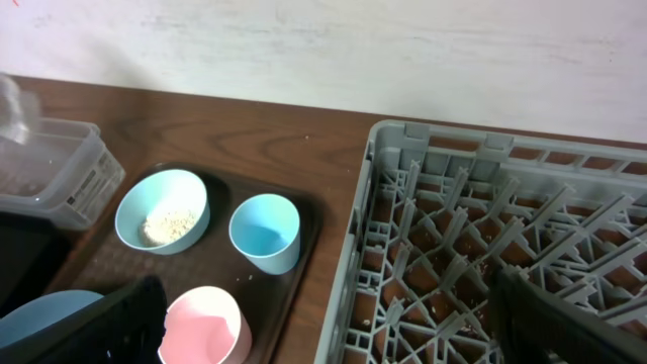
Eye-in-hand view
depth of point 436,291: 36.3 centimeters
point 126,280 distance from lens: 41.8 centimeters
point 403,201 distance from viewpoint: 43.4 centimeters
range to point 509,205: 41.4 centimeters
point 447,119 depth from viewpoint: 53.4 centimeters
